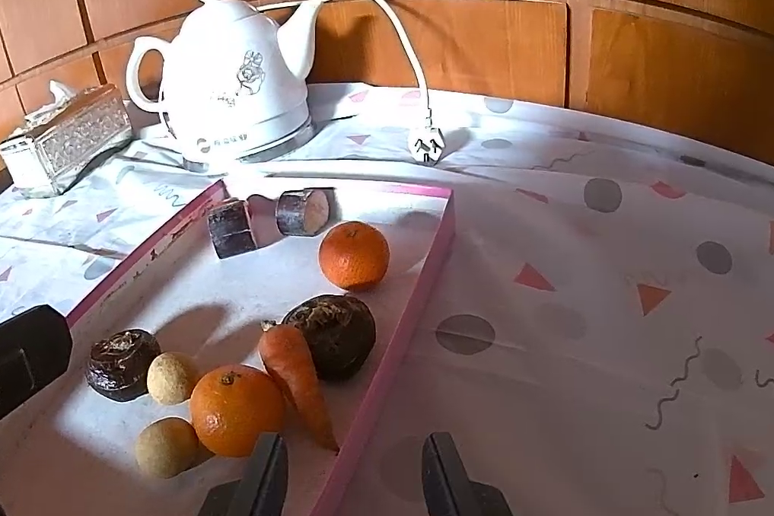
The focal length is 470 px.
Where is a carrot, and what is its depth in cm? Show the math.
Location: (300, 383)
Endpoints: (272, 325), (325, 448)
Size in pixels = sqrt((325 - 272)^2 + (448 - 325)^2) = 134 px
Physical size: about 5.6 cm
Distance from the camera = focal length * physical size / size in pixels = 470 * 5.6 / 134 = 19.6 cm
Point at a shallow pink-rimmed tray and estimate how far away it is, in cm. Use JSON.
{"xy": [410, 313], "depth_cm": 21.7}
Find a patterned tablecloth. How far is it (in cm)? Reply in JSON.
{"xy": [707, 321], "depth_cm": 22.4}
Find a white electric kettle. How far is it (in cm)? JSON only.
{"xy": [239, 81], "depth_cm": 38.3}
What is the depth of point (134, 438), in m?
0.202
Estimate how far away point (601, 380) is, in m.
0.203
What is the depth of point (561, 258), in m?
0.273
